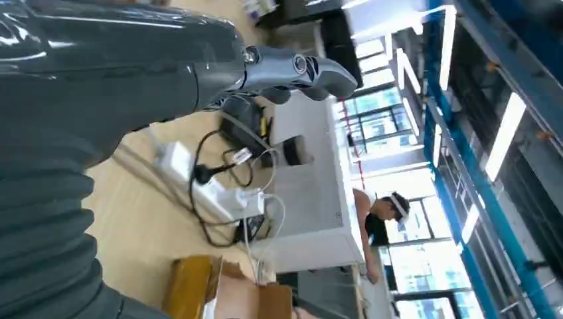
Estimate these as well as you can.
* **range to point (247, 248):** 598 mm.
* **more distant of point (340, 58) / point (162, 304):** Point (340, 58).
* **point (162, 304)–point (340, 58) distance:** 925 mm.
